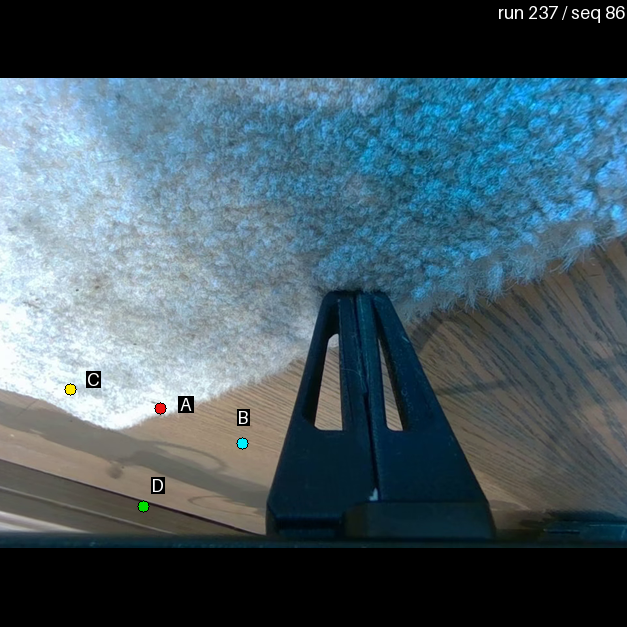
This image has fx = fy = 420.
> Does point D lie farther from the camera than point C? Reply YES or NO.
YES
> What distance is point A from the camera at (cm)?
24.6 centimeters
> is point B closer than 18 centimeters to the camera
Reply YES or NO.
NO
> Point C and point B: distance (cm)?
10.9 centimeters
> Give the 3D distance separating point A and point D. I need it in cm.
49.8 centimeters
